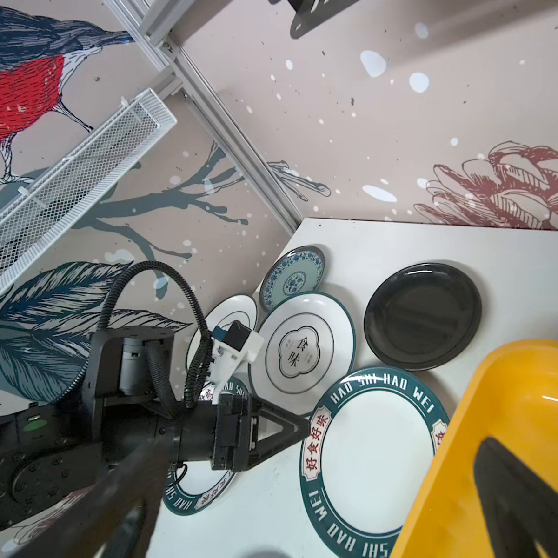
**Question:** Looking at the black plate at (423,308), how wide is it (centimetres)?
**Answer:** About 15.0 cm across.

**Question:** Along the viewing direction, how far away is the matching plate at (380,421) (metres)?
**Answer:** 0.370 m from the camera.

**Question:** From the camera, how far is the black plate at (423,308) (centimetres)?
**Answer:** I'd estimate 42.3 cm.

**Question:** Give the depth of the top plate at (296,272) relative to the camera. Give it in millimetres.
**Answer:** Maybe 620 mm.

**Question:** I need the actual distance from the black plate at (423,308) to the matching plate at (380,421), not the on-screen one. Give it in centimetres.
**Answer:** Close to 14.7 cm.

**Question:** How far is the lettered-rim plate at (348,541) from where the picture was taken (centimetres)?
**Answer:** It's about 31.5 cm away.

